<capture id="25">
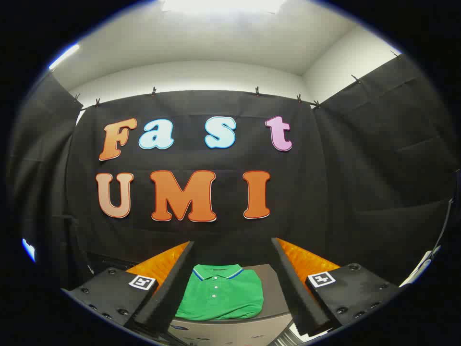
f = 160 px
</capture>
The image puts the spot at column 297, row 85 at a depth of 202.2 cm.
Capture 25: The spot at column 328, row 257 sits 92.7 cm from the camera.
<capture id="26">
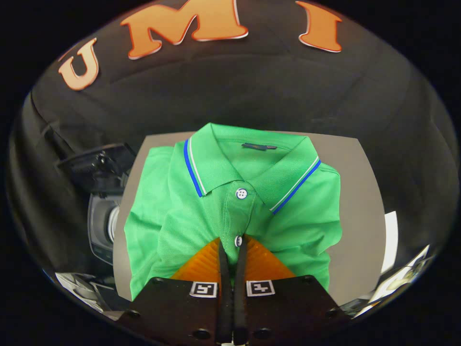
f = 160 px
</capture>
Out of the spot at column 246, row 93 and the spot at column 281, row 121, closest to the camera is the spot at column 246, row 93.
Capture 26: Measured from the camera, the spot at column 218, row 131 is 20.6 cm away.
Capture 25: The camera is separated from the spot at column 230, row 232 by 89.5 cm.
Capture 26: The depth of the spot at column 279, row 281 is 6.0 cm.
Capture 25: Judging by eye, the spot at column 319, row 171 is 114.6 cm from the camera.
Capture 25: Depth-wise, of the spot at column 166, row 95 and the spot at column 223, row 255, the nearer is the spot at column 223, row 255.
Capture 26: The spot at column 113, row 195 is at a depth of 45.1 cm.
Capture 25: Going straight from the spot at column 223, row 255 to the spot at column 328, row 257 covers 92.3 cm.
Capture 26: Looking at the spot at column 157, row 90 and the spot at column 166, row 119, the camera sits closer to the spot at column 157, row 90.
